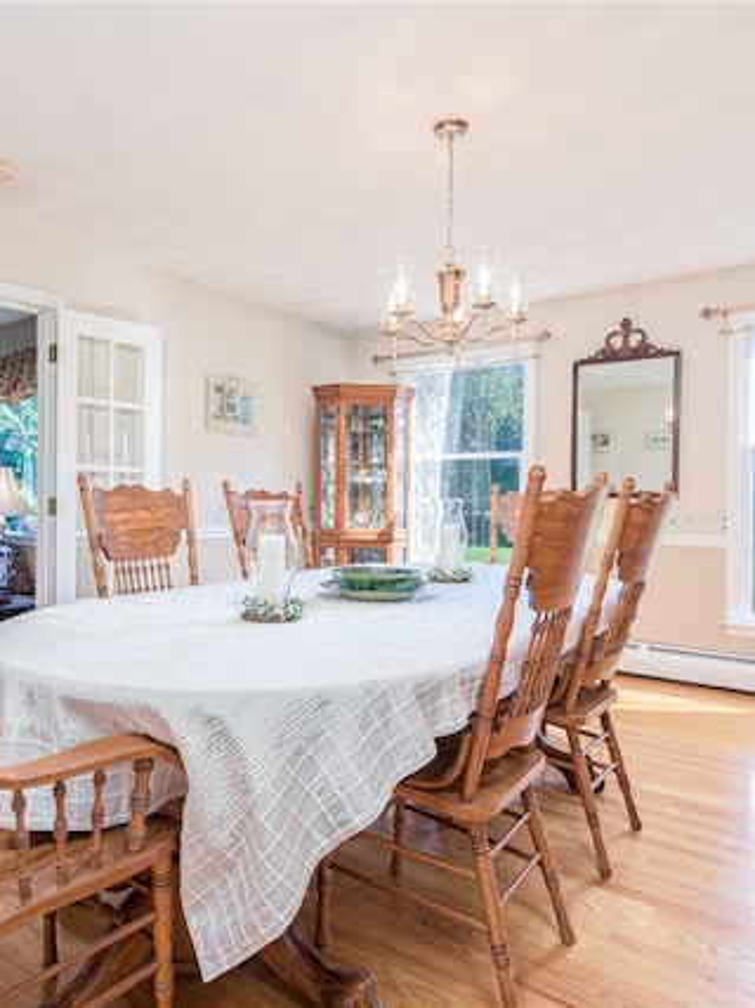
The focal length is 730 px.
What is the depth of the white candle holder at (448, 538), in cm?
269.8
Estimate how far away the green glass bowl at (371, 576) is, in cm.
220.9
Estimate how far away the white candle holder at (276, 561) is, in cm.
187.6
